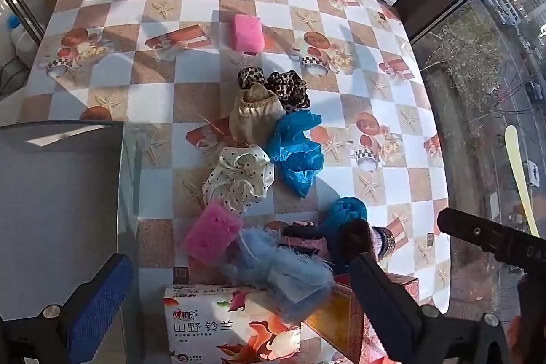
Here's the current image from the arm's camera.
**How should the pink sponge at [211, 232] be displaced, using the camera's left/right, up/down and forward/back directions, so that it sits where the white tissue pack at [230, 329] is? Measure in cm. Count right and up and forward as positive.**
+2.2, -9.9, -4.4

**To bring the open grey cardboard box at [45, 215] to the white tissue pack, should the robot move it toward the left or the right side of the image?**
right

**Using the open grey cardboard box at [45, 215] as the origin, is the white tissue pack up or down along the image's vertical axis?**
down

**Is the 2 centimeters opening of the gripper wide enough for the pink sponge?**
no

